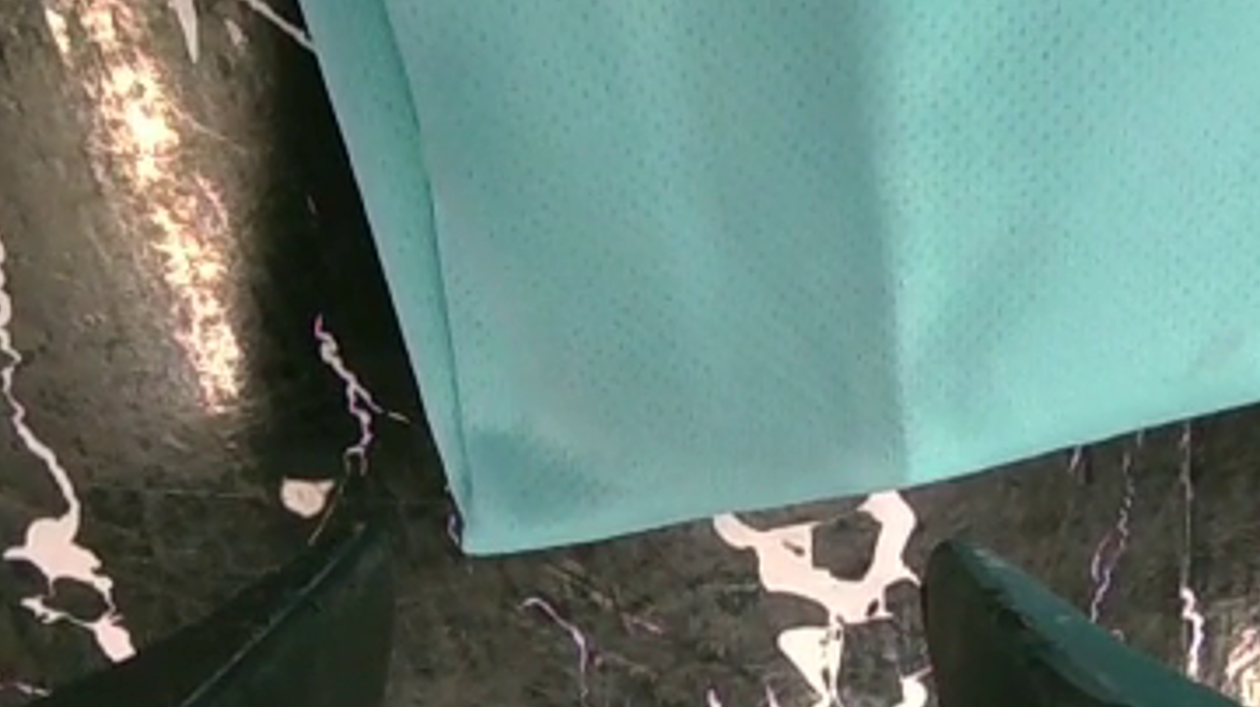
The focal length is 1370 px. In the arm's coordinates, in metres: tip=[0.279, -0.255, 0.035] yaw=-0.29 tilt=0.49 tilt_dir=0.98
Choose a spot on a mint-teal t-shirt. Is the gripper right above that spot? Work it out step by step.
Mint-teal t-shirt: pixel (957, 8)
Going straight down, the gripper lands at: (639, 510)
Offset right in the image ≈ 0.033 m
Offset up in the image ≈ 0.059 m
Image right, in the arm's axes = (cos(yaw), sin(yaw)) = (cos(-0.29), sin(-0.29)) = (0.958, -0.286)
Image up, in the arm's axes = (-sin(yaw), cos(yaw)) = (0.286, 0.958)
Move = offset right × image right + offset up × image up = 0.033 × (0.958, -0.286) + 0.059 × (0.286, 0.958) = (0.048, 0.047) m
Goal = tip + move = (0.279, -0.255) + (0.048, 0.047) = (0.327, -0.208) m
Length of the move = √(0.048² + 0.047²) = 0.067 m
Lined up (within 0.02 m)? 0.067 ≥ 0.02, so no
